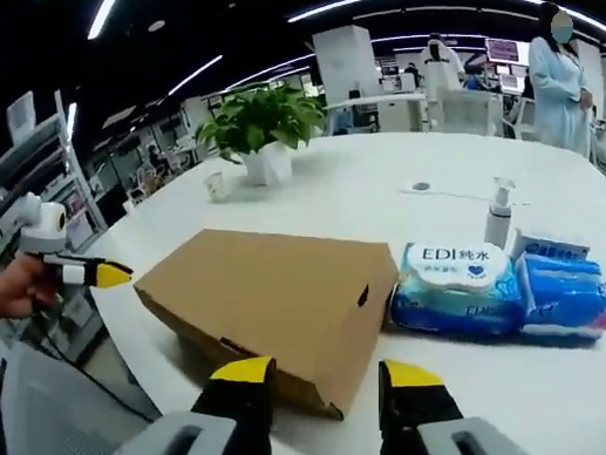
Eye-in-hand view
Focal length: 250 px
Query: is the point at <430, 62> closer than 3400 millimetres to the camera
(Y/N)
Result: Y
Query: Checking: how far is the point at <319, 190> from my camera right now in mm? A rough figure will do.
Result: The estimated depth of the point at <319, 190> from the camera is 622 millimetres.
Query: Check whether the distance from the camera to the point at <352, 138> exceeds 2000 millimetres. (Y/N)
Result: N
Query: The point at <292, 183> is how far from the camera in mm? A rough figure will do.
Result: From the viewpoint of this photo, the point at <292, 183> is 717 millimetres away.
